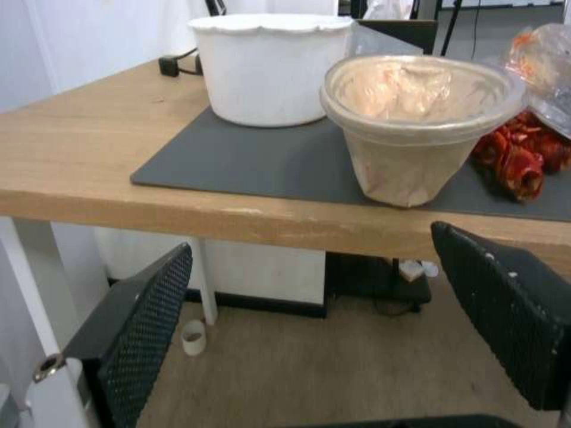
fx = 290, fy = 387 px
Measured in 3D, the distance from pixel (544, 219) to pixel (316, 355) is 0.90 m.
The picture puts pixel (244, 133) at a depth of 0.37 m.
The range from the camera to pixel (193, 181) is 0.28 m.
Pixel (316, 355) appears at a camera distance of 1.04 m.
